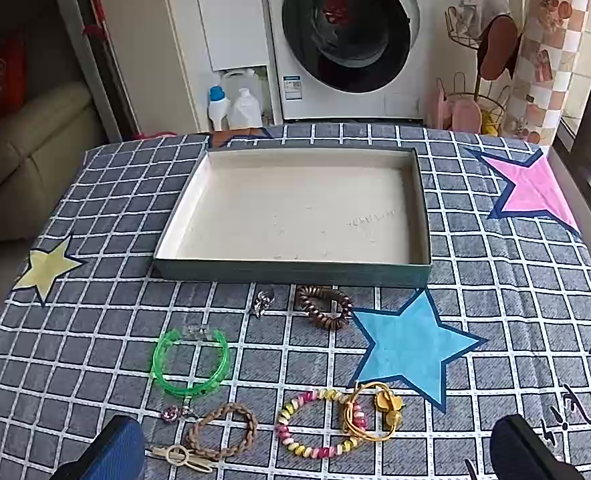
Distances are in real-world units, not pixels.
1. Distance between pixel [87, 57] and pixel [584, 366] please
~158.2 cm.
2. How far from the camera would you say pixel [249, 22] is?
~143.5 cm.
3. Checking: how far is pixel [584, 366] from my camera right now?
~32.0 cm.
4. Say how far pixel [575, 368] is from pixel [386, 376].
~19.5 cm.
